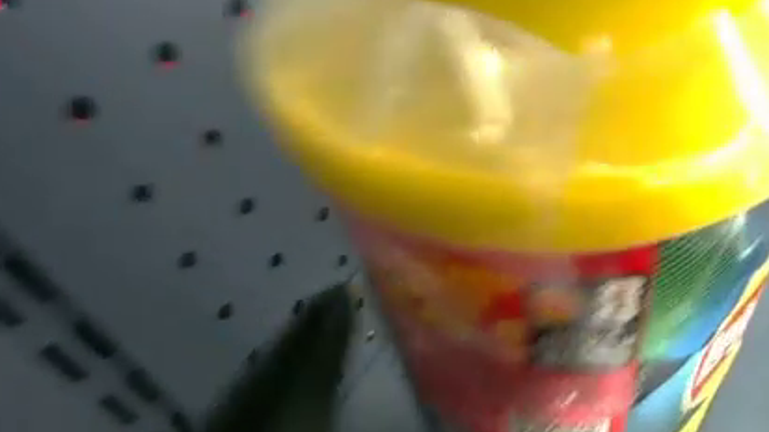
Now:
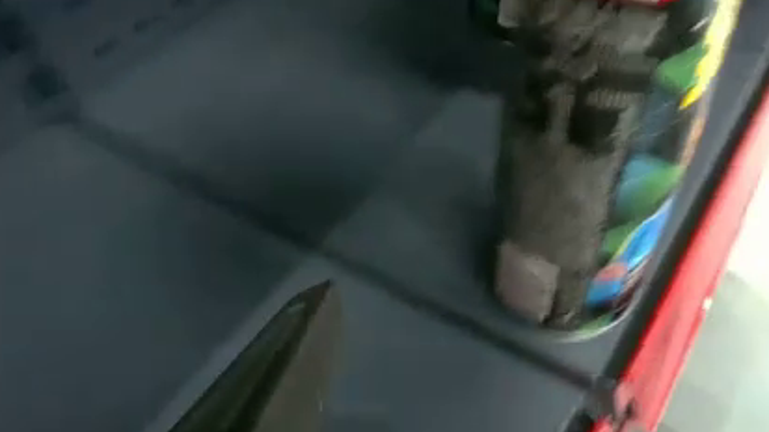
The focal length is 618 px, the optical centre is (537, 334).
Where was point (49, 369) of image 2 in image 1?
out of view
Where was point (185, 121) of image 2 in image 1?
out of view
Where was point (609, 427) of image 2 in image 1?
out of view
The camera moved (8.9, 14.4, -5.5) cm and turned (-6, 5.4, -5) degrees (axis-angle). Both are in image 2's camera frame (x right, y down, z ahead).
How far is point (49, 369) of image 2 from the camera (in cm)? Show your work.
In image 1: out of view, so can't triangulate
Estimated depth ≈ 23.2 cm
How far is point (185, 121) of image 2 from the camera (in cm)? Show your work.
In image 1: out of view, so can't triangulate
Estimated depth ≈ 30.1 cm
